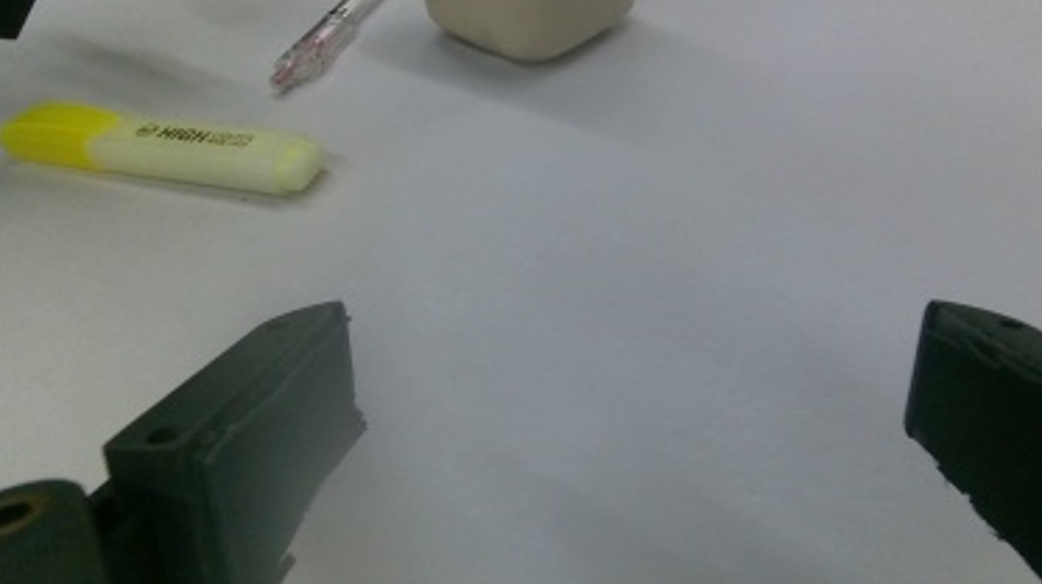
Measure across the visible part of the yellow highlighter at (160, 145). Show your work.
Physical size: about 2.0 cm
Endpoints: (156, 176), (164, 121)
Apparent size = sqrt((164 - 156)^2 + (176 - 121)^2) = 56 px
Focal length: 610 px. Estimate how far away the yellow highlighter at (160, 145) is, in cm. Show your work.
Distance = focal length * physical size / apparent size = 610 * 2.0 / 56 = 21.8 cm
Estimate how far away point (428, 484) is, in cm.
13.6
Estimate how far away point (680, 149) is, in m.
0.222
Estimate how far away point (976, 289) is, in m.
0.173
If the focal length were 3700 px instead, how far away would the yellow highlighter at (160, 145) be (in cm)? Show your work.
Distance = focal length * physical size / apparent size = 3700 * 2.0 / 56 = 132.1 cm
